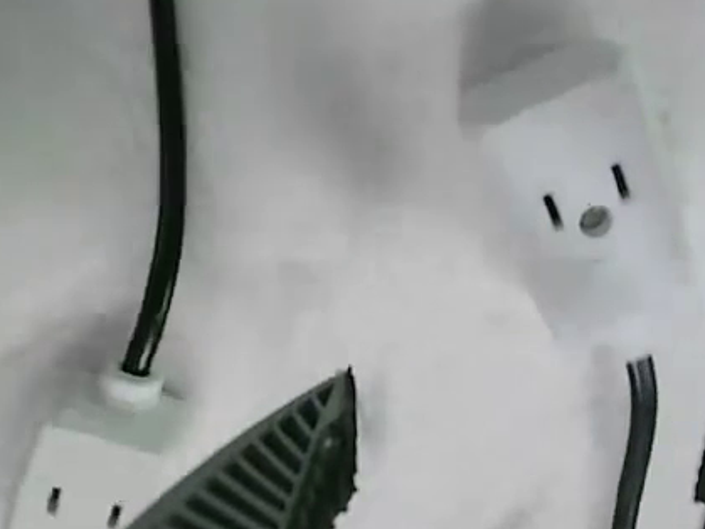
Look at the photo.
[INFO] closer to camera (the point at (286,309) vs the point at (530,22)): the point at (530,22)
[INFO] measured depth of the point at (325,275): 16.1 cm
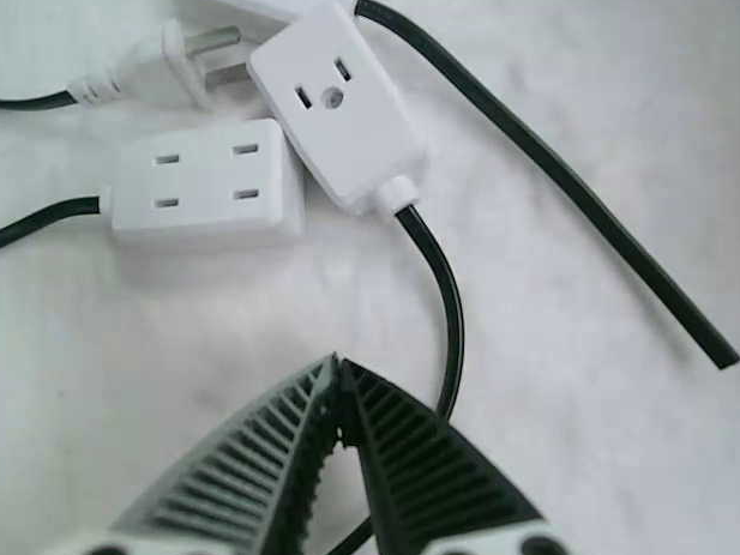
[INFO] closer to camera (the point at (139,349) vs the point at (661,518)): the point at (661,518)
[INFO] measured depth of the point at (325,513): 13.7 cm
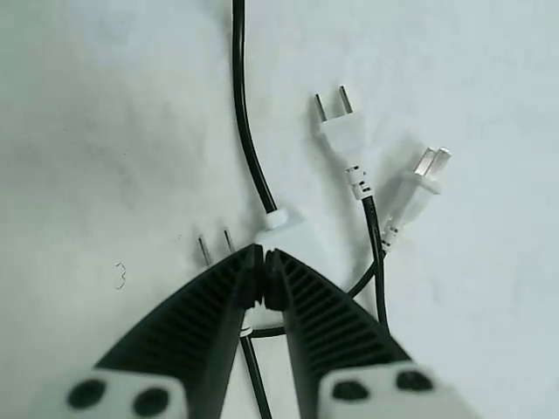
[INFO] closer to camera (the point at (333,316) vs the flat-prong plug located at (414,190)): the point at (333,316)
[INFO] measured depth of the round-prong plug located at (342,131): 18.4 cm
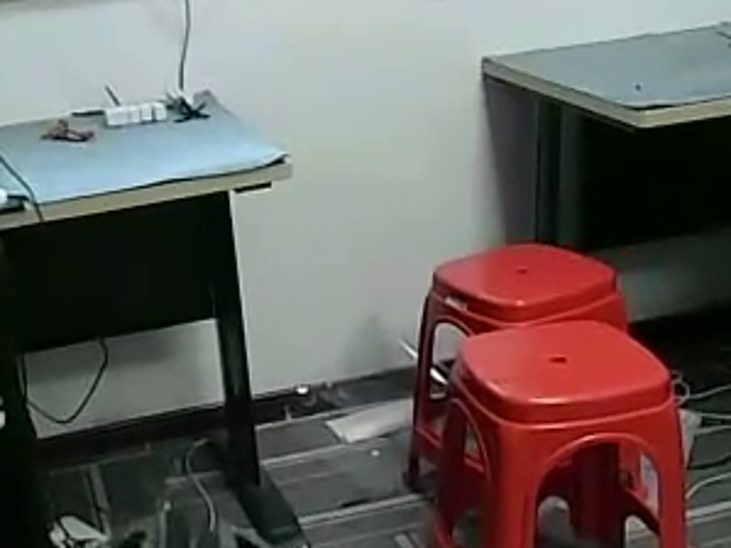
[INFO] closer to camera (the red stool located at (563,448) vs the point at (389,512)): the red stool located at (563,448)
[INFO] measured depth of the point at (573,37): 238.7 cm
